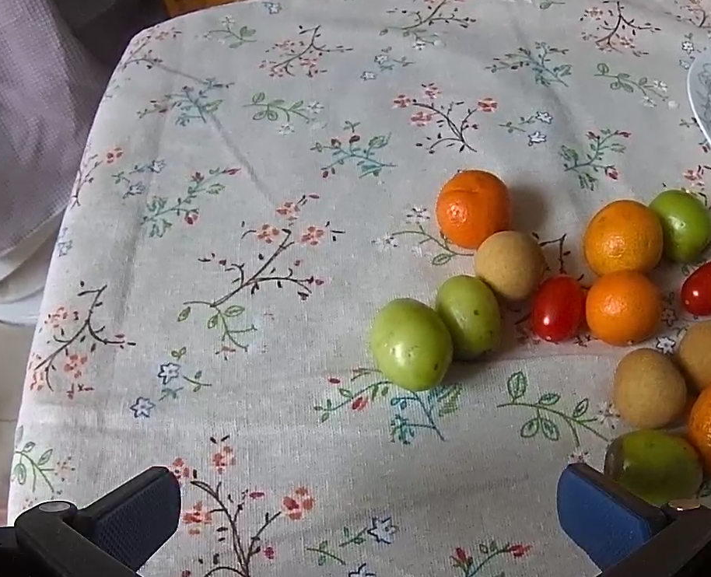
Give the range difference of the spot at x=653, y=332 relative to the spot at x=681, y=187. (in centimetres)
Roughly -4.6 centimeters.
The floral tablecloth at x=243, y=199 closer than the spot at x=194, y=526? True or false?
False.
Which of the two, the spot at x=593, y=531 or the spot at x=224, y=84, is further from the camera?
The spot at x=224, y=84.
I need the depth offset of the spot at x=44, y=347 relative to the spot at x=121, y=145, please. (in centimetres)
Roughly -7.3 centimeters.
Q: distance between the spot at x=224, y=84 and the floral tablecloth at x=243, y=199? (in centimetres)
Roughly 10.4 centimeters.
